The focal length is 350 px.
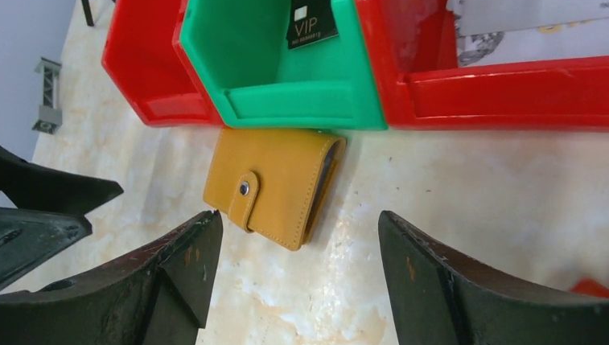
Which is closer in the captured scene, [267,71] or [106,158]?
[267,71]

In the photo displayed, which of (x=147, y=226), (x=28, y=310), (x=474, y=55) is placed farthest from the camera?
(x=147, y=226)

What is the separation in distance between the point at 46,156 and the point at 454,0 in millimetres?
635

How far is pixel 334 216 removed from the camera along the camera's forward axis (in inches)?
8.56

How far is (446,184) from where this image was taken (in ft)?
0.591

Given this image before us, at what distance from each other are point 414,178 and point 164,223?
0.240m

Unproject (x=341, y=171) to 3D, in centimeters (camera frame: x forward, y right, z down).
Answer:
(22.0, 2.3, 0.0)

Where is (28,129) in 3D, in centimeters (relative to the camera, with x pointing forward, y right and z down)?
(62.5, -50.0, -7.9)

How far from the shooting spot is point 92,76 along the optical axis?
50.6cm

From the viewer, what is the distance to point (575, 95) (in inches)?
4.80

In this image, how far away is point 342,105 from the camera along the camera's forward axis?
181mm

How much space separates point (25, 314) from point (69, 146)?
0.564 metres

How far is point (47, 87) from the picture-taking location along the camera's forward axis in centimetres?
57.6

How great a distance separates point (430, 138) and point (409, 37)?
57 mm

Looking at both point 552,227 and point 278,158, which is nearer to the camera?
point 552,227

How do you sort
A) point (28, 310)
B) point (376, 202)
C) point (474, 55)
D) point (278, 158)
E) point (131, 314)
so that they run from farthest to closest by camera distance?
point (278, 158), point (376, 202), point (474, 55), point (131, 314), point (28, 310)

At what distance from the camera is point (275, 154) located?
0.230m

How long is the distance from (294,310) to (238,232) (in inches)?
2.96

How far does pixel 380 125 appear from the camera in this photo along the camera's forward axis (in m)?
0.174

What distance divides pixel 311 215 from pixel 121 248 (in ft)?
0.829

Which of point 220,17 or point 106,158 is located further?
point 106,158

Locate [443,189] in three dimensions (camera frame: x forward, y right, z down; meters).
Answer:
(0.180, 0.072, 0.009)

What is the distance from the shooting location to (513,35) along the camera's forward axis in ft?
0.544
